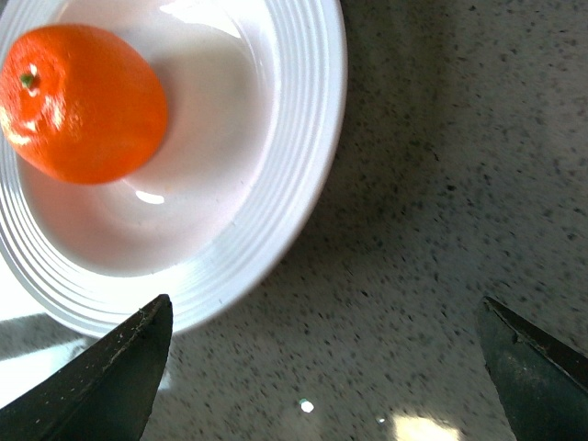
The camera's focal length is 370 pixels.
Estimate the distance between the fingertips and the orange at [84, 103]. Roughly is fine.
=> 0.13 meters
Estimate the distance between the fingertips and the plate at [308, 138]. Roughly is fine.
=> 0.07 meters
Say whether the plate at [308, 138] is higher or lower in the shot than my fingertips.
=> higher
